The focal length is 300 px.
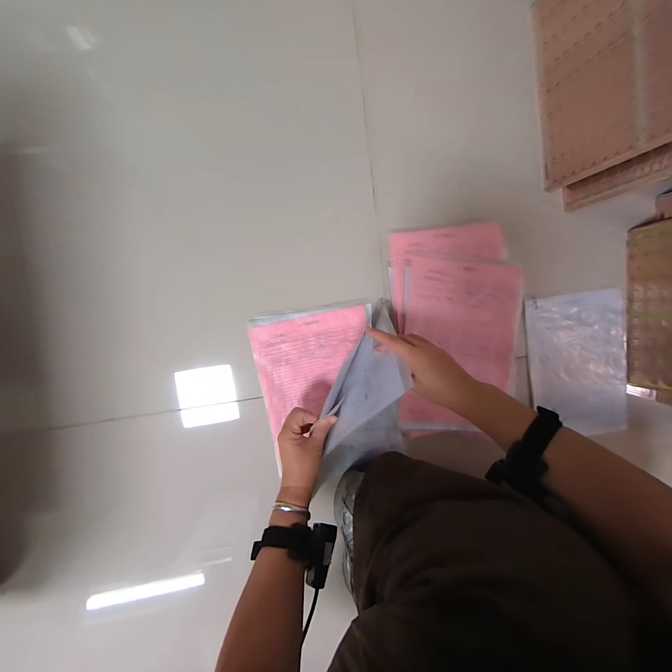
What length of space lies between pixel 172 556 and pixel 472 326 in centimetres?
88.3

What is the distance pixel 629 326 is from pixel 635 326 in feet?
0.034

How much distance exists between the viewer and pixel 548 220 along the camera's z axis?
0.585m

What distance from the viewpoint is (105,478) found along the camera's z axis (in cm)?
63.1

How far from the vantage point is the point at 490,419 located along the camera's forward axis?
1.111 feet

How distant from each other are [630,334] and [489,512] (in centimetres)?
54.8

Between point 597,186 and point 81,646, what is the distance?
130.5 centimetres

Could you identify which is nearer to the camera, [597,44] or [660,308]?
[597,44]

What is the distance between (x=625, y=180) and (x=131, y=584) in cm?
123.5

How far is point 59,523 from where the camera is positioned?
564 millimetres

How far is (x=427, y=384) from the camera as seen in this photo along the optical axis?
0.378m

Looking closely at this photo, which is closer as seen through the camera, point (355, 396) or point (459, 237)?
point (355, 396)

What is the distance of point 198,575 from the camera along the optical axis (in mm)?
768

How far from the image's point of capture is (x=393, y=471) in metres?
0.450

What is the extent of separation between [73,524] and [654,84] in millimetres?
1191

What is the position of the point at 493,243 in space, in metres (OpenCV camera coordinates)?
(0.278, -0.164, 0.530)

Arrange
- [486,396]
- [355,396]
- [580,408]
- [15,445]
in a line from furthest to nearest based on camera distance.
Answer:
[580,408] → [15,445] → [355,396] → [486,396]

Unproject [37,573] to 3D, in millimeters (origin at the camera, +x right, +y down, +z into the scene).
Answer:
(-535, 425, 538)

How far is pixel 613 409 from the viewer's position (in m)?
0.621

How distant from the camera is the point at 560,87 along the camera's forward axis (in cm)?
51.4

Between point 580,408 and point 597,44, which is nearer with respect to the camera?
point 597,44

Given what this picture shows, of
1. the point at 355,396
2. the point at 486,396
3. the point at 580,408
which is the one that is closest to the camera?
the point at 486,396

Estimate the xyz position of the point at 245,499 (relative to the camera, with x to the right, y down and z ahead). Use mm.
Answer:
(-259, 466, 857)
